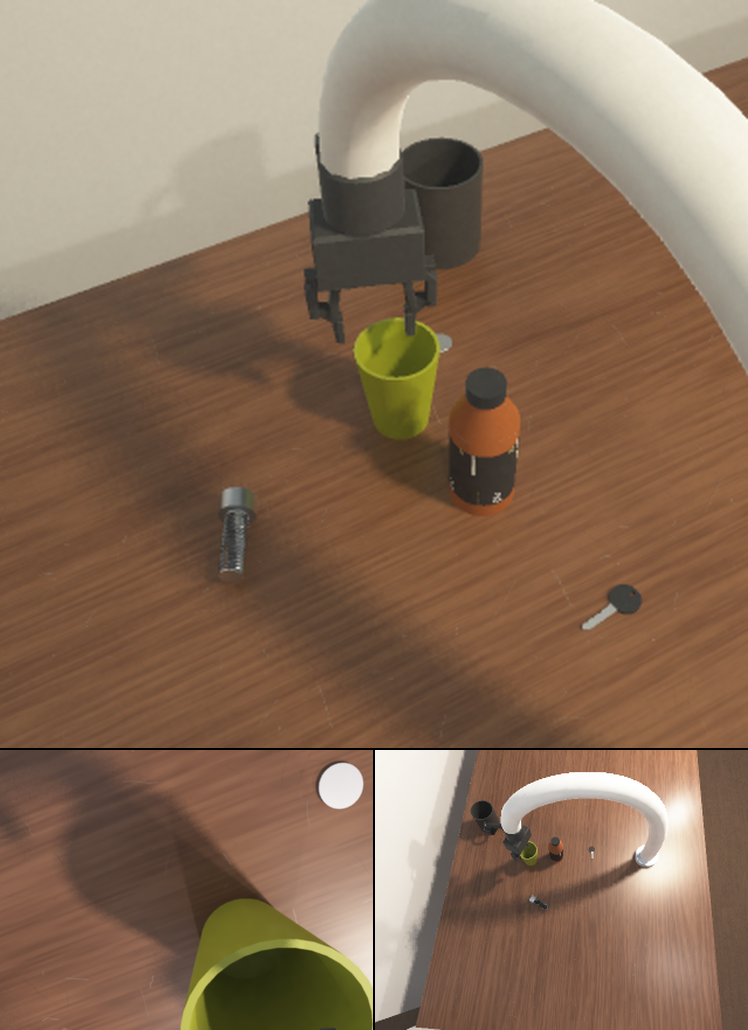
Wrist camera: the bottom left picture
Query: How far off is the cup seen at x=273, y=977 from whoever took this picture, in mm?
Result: 220 millimeters.
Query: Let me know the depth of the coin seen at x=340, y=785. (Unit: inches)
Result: 8.1 inches.
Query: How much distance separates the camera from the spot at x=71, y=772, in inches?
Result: 8.1 inches.
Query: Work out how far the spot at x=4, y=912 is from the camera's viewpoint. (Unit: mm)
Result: 223 millimeters.
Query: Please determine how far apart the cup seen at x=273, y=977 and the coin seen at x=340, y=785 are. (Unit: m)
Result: 0.108 meters.
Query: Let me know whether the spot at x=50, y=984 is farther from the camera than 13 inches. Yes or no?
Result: No.
